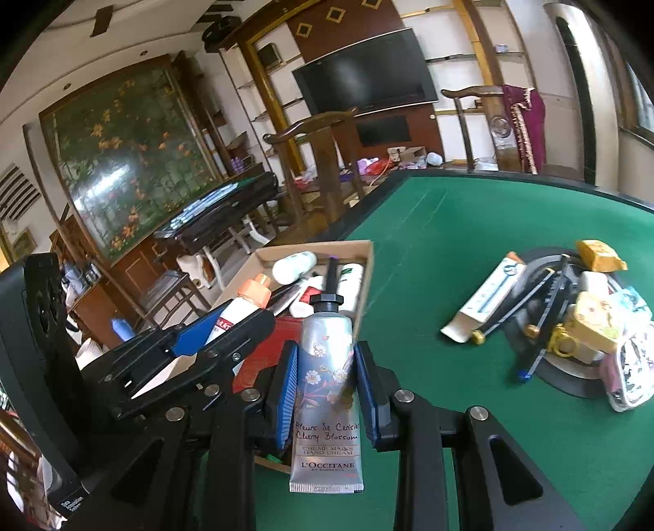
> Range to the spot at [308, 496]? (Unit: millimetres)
About 150 millimetres
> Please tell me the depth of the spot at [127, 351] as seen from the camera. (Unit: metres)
About 0.119 metres
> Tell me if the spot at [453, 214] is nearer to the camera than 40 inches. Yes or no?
Yes
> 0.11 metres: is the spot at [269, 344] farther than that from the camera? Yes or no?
Yes
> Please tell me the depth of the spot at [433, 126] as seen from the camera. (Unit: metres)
About 1.682 metres
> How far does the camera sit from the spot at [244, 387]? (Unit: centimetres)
About 22.2 centimetres
